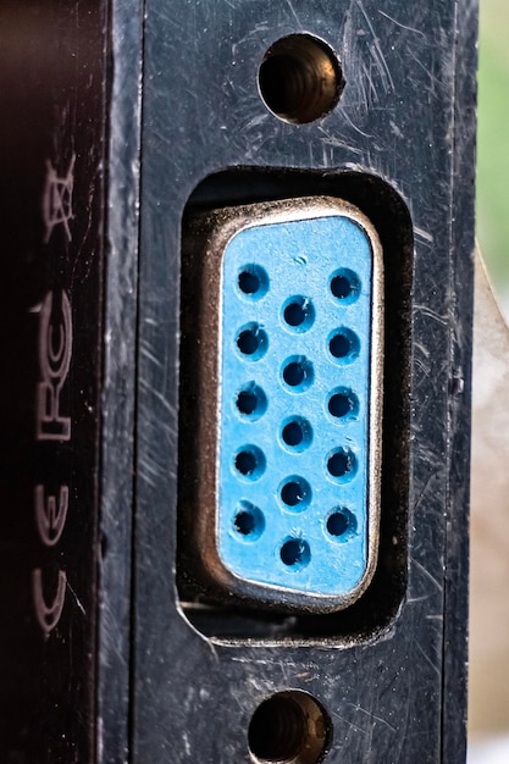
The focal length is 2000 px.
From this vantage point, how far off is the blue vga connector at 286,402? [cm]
Roughly 7.6 cm from the viewpoint.
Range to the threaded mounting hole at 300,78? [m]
Roughly 0.078 m from the viewpoint.
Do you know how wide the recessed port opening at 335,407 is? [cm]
0.9 cm, roughly.
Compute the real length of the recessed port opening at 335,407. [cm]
It's about 1.8 cm long.
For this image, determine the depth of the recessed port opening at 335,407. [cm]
Maybe 7.7 cm.
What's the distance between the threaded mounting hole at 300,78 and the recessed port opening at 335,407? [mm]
Roughly 13 mm.
